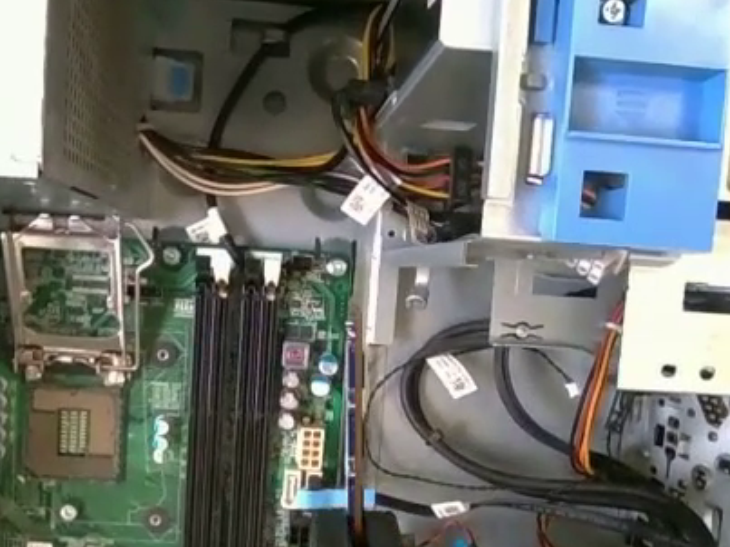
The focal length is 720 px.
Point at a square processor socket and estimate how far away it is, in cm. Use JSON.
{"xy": [73, 421], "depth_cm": 31.3}
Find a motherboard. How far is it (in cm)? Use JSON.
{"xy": [4, 497], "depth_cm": 31.5}
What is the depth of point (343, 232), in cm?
32.3
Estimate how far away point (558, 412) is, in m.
0.34
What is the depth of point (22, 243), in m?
0.28
